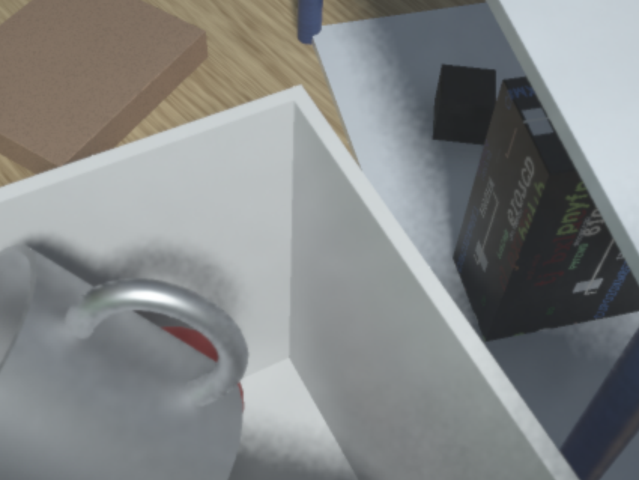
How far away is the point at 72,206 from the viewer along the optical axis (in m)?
0.349

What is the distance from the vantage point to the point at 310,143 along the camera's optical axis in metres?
0.366

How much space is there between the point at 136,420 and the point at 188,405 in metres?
0.022

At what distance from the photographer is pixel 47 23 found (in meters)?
0.668

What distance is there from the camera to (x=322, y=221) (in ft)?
1.274

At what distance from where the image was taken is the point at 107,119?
0.615m

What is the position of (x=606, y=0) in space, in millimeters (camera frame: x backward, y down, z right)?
(-354, -94, 113)

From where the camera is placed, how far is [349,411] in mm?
461

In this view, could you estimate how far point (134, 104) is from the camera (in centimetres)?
63.2

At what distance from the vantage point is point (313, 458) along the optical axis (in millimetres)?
503

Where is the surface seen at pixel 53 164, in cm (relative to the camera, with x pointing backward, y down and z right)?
(-59.2, -4.9, -17.4)

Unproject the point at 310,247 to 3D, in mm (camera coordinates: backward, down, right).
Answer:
(-418, 4, -4)

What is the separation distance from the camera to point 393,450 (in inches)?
16.41
